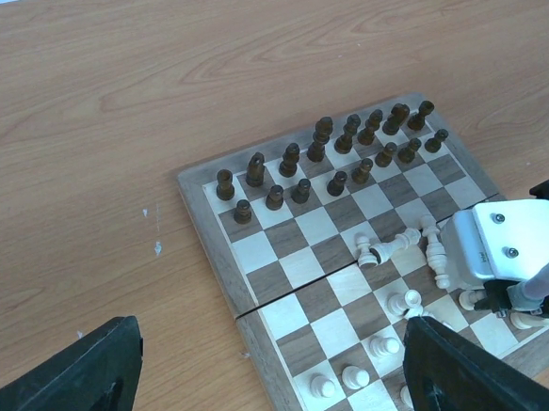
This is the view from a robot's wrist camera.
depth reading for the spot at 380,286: 31.3 centimeters
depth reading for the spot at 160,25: 45.6 centimeters
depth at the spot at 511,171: 41.4 centimeters
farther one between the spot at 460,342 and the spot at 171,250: The spot at 171,250
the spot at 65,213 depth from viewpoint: 33.8 centimeters
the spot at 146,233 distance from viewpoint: 33.8 centimeters
